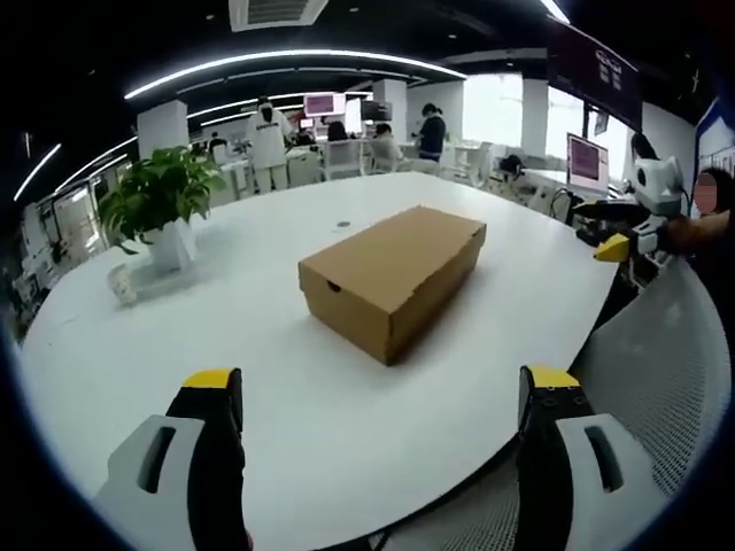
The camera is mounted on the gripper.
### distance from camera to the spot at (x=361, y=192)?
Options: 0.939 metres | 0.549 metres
0.939 metres

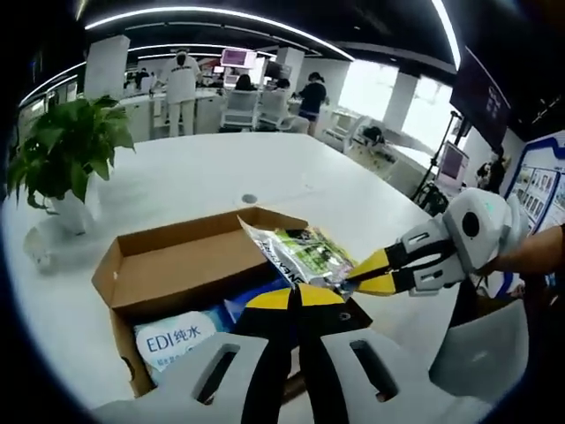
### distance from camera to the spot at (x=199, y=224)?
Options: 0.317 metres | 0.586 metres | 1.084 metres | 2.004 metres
0.317 metres

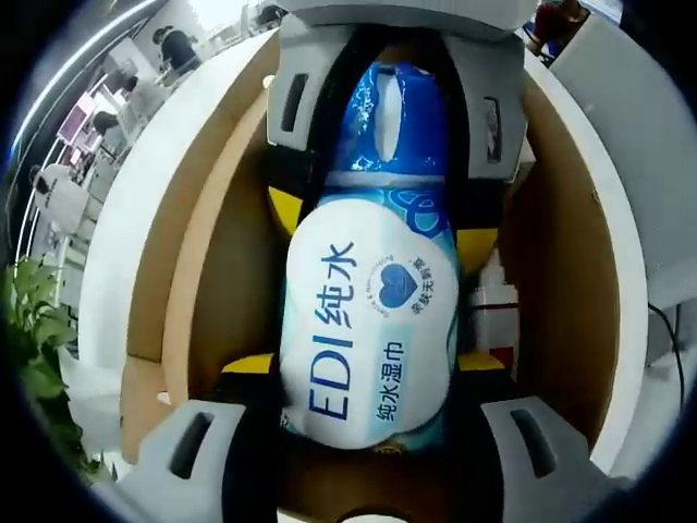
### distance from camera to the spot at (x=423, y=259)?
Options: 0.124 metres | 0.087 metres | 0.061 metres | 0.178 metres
0.087 metres

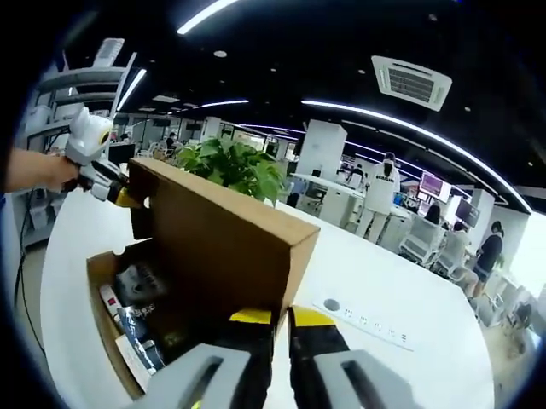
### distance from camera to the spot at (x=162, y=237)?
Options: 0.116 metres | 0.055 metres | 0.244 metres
0.244 metres

